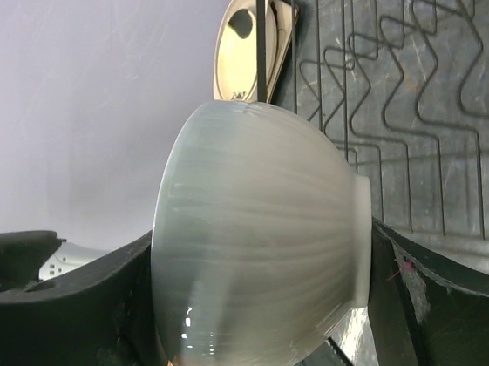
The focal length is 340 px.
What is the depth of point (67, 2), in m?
0.594
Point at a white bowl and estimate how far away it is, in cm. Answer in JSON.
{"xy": [262, 246], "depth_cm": 9.8}
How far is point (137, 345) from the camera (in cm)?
9.0
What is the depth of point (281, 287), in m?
0.099
